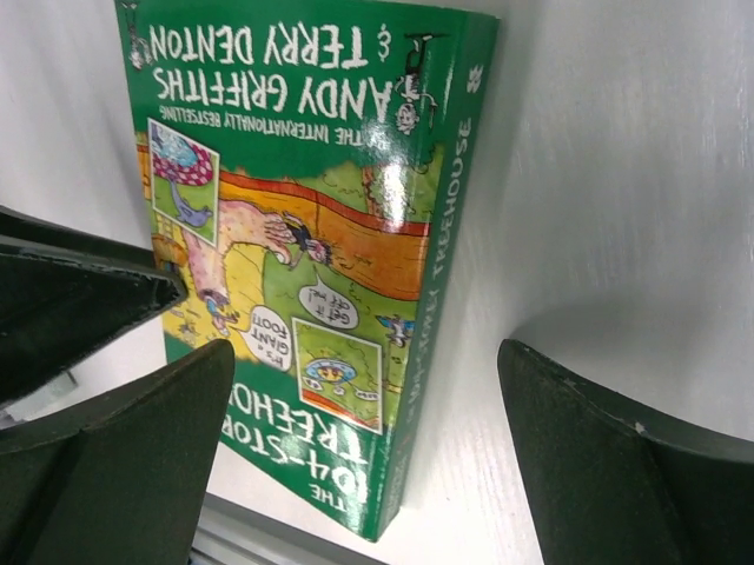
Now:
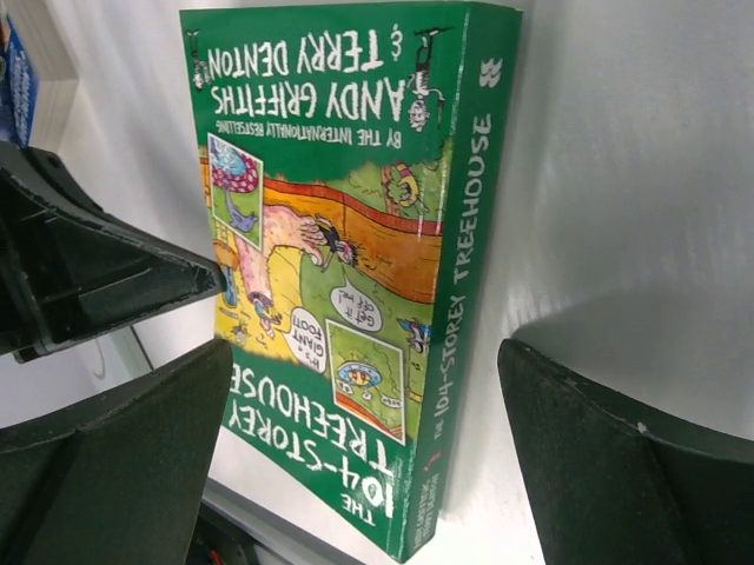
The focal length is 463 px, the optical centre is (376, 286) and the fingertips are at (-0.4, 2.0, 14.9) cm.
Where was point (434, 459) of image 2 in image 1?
[404, 443]
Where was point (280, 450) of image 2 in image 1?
[244, 444]
